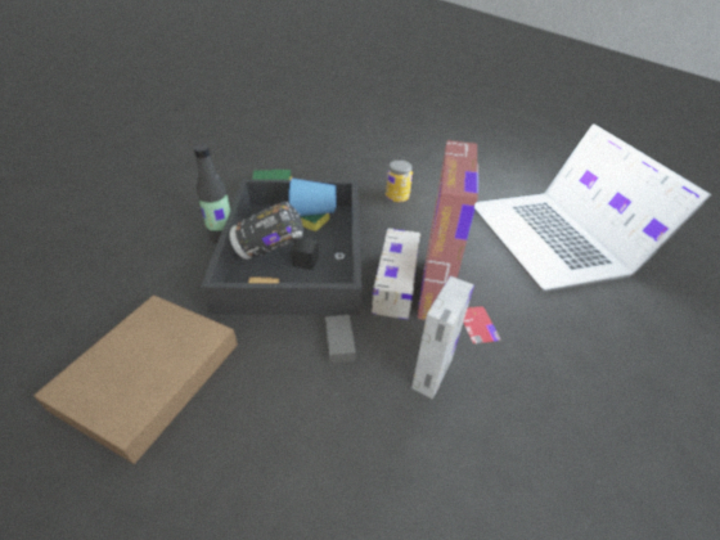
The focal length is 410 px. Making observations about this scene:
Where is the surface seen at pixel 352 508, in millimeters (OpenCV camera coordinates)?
(-10, 324, 564)

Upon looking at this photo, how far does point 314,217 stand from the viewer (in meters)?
1.01

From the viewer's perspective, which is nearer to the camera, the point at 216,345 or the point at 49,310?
the point at 216,345

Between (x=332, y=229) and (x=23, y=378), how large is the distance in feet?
2.19

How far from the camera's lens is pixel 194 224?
1030 mm

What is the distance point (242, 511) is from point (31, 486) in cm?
29.9

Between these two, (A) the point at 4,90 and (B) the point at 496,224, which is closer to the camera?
(B) the point at 496,224

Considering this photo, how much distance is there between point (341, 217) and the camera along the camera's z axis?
3.496 ft

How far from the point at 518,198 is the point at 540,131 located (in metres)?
0.54

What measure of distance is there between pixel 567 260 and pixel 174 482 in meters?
0.89

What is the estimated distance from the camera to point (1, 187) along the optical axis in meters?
1.13

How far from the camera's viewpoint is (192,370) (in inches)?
26.09

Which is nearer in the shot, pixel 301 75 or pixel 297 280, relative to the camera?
pixel 297 280

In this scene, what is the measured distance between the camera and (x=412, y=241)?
89.1 centimetres

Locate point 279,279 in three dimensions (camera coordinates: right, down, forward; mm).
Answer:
(-174, 20, 887)

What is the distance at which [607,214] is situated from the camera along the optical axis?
99.1 centimetres

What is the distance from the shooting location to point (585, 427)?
66.3cm
